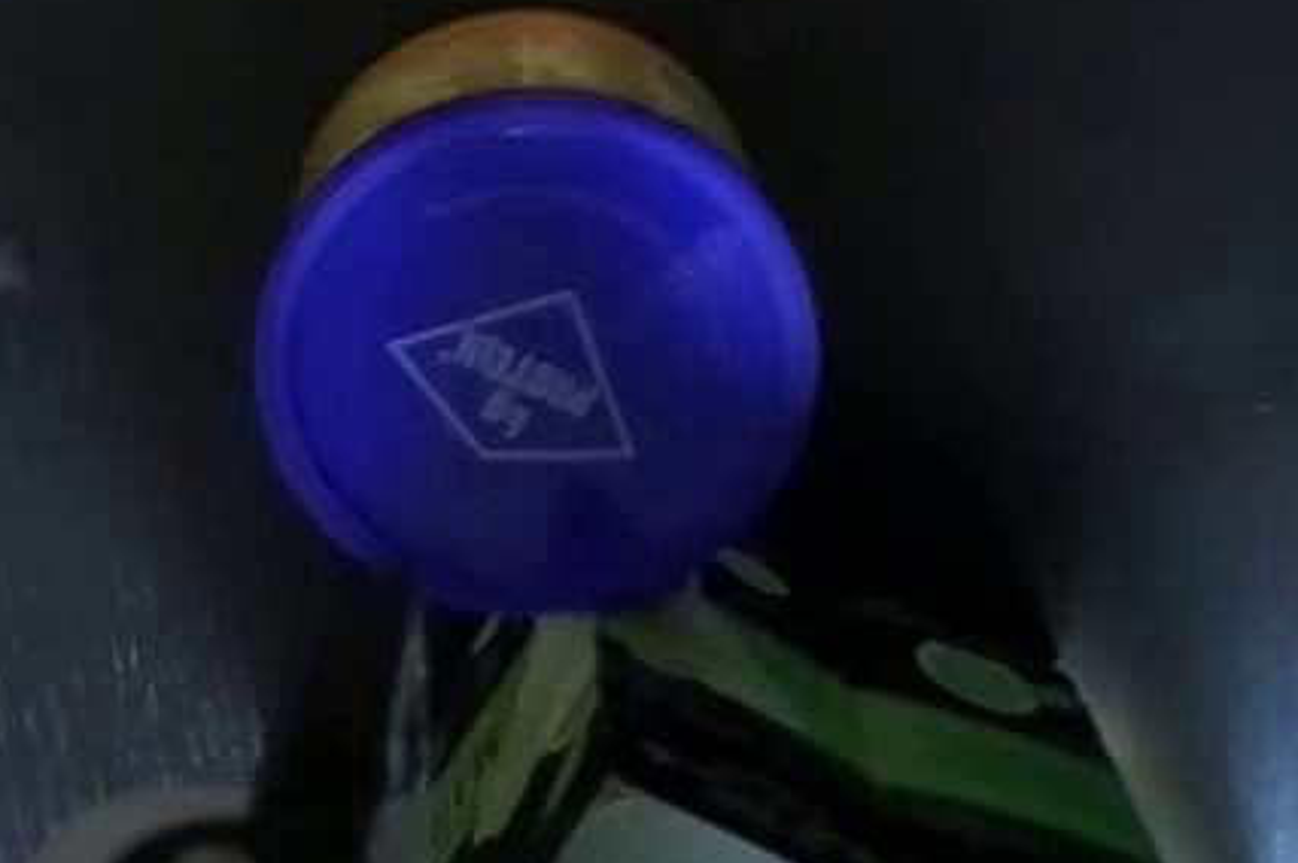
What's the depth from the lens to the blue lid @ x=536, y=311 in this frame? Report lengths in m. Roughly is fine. 0.34 metres
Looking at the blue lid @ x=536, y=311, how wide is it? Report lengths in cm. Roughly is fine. 9 centimetres
